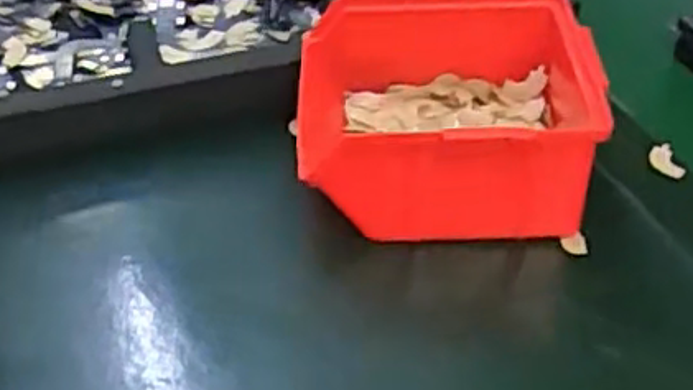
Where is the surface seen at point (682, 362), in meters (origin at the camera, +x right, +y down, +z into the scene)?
(0.137, 0.068, 0.395)

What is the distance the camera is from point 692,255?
1.452 ft

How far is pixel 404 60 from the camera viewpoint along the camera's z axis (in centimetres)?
50.6

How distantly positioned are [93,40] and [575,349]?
1.060ft

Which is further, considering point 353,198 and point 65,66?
point 65,66

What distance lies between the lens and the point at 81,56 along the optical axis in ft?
1.79

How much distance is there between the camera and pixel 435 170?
408mm

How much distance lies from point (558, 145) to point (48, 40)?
0.31 m

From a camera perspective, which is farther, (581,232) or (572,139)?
(581,232)

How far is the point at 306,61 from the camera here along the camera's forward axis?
0.50m

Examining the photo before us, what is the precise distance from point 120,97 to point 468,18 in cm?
17.9

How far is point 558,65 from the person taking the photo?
0.51 m

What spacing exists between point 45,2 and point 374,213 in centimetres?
28.0

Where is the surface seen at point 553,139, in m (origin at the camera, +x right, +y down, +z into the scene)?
(0.085, -0.023, 0.397)

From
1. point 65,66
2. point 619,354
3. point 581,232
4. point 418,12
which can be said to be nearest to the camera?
point 619,354

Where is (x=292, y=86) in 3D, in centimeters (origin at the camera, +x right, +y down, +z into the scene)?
(-2.9, -5.7, 51.0)

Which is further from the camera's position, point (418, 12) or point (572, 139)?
point (418, 12)

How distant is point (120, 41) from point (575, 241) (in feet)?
0.92

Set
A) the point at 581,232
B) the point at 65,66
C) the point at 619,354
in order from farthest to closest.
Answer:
the point at 65,66
the point at 581,232
the point at 619,354

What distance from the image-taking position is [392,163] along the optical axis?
0.41 m

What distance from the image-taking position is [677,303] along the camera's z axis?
420mm

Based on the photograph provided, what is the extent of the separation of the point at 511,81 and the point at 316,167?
5.59 inches

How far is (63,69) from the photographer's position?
54.2cm
